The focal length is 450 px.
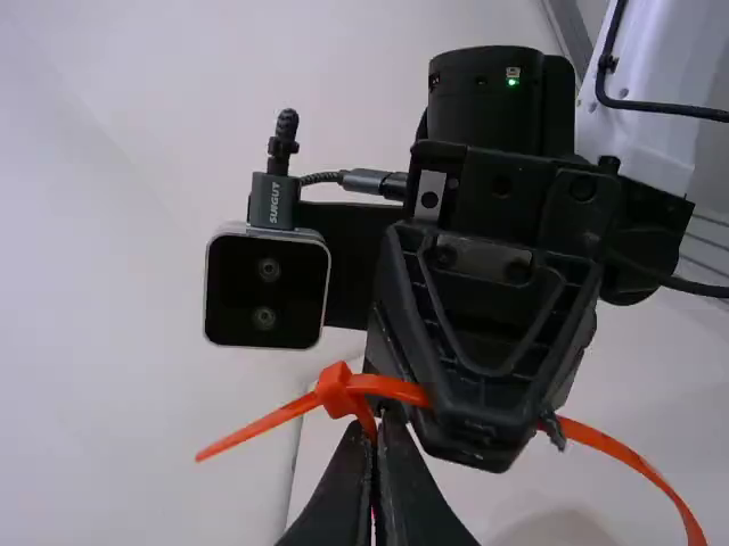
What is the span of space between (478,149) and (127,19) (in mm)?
874

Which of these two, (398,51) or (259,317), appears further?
(398,51)

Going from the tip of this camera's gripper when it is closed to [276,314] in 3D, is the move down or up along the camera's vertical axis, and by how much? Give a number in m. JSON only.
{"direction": "up", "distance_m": 0.021}

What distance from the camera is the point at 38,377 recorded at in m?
0.473

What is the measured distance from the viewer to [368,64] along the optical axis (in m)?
0.803

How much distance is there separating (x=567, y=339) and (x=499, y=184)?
62mm

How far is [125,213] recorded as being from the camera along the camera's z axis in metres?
0.783

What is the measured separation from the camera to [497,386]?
84mm

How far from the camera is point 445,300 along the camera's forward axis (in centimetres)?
13.2

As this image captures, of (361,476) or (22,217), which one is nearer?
(361,476)

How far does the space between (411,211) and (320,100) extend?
2.412ft

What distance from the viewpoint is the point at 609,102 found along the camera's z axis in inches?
9.26

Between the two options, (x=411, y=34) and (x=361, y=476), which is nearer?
(x=361, y=476)

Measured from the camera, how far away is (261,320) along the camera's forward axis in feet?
0.516

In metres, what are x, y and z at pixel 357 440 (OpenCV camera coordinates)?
(-0.003, 0.029, 0.079)

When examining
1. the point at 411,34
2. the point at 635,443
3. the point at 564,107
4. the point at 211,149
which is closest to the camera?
the point at 564,107

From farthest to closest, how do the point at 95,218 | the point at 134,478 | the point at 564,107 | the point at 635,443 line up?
the point at 95,218 > the point at 134,478 > the point at 635,443 > the point at 564,107

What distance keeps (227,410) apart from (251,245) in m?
0.651

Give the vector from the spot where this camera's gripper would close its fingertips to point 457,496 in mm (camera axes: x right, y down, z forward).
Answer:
(101, 233, 445)

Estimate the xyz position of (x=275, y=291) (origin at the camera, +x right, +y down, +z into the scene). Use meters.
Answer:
(-0.035, 0.005, 0.156)

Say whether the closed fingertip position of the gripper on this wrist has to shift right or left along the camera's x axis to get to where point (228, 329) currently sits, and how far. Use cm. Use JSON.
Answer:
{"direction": "left", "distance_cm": 5.2}

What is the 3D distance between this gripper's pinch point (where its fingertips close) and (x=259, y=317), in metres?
0.077

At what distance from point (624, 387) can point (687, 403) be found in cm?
7.0

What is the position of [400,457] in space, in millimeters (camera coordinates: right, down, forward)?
(4, 29, 72)

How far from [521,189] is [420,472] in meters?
0.102

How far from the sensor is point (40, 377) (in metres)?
0.474

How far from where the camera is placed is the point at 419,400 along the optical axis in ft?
0.277
